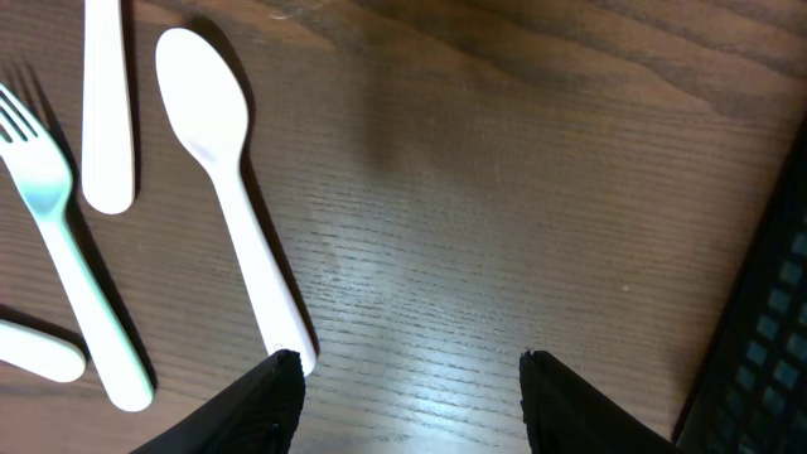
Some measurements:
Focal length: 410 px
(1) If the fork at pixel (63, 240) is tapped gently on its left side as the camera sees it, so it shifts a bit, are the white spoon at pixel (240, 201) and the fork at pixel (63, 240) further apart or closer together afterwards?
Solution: closer together
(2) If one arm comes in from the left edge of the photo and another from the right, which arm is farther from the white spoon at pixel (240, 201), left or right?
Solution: right
